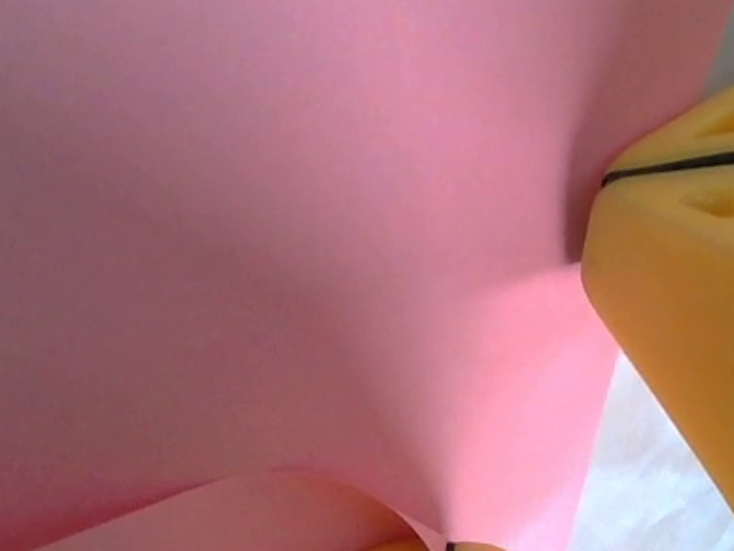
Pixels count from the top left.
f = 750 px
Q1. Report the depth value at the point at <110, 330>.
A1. roughly 2.5 inches

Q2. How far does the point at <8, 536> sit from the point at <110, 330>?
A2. roughly 0.8 inches

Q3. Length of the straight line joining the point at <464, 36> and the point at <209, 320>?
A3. roughly 1.4 inches

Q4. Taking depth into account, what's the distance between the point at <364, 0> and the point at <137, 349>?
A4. roughly 1.4 inches

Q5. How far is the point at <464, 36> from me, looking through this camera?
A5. roughly 2.8 inches

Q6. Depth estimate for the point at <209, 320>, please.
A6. roughly 2.6 inches

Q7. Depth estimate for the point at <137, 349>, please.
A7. roughly 2.5 inches

